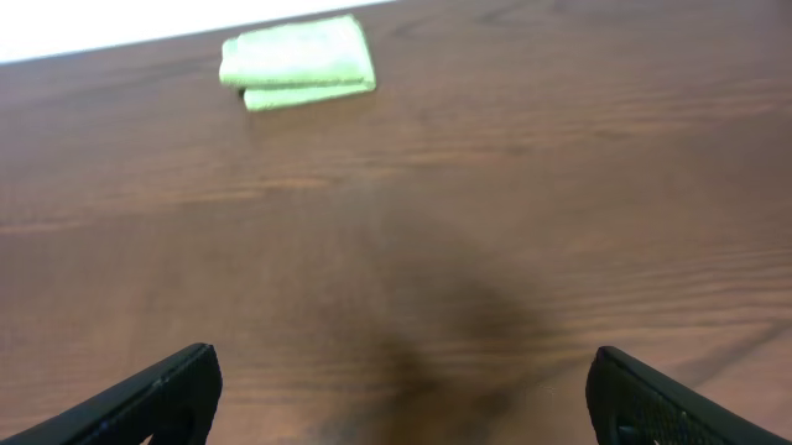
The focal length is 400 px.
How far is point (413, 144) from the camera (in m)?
0.37
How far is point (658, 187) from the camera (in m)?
0.32
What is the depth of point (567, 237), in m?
0.29
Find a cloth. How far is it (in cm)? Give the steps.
Pixel: (298, 63)
Endpoints: (221, 77), (367, 50)
Size in pixels = √((367 − 221)² + (77 − 50)²) = 148 px
Real size ≈ 15.7 cm
Depth = focal length × real size ÷ size in pixels = 400 × 15.7 ÷ 148 = 42.4 cm
